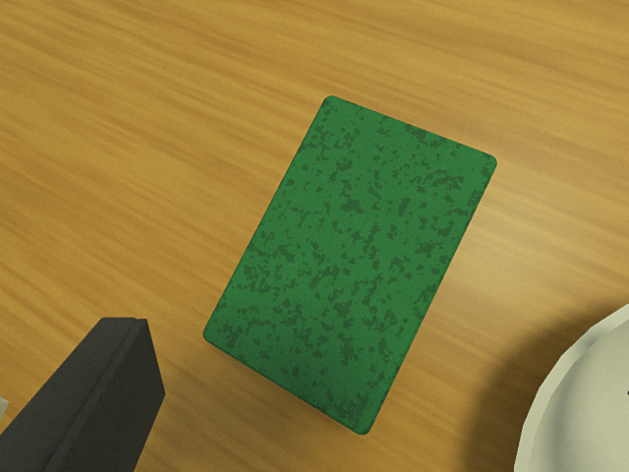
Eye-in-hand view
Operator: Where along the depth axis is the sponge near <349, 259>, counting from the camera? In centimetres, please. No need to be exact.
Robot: about 12 centimetres
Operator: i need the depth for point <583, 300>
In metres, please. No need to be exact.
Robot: about 0.13 metres
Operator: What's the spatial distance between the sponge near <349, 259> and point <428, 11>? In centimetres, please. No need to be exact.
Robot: about 11 centimetres
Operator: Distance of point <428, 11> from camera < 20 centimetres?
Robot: yep
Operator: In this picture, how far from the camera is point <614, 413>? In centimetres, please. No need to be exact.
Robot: about 12 centimetres
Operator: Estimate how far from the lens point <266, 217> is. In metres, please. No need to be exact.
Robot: about 0.12 metres
